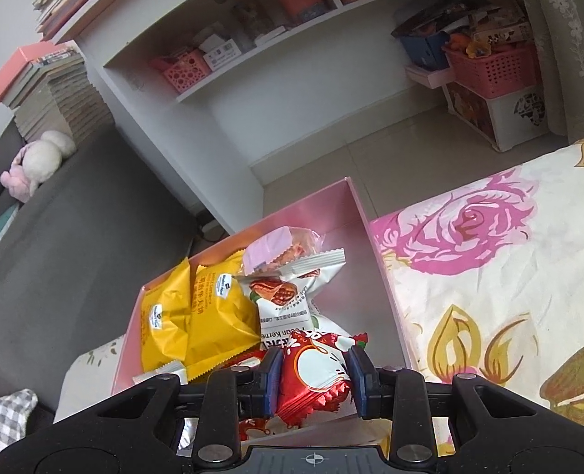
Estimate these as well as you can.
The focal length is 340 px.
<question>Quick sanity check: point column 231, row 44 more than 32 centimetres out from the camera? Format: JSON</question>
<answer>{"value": true}</answer>
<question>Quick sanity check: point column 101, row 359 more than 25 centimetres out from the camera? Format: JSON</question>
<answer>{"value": true}</answer>
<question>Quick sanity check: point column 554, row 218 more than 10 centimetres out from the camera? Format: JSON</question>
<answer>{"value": true}</answer>
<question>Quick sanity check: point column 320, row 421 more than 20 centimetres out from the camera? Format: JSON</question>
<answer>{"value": false}</answer>
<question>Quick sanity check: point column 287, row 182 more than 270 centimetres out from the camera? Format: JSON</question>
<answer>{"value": false}</answer>
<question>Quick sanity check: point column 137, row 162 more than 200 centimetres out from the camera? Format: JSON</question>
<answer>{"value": false}</answer>
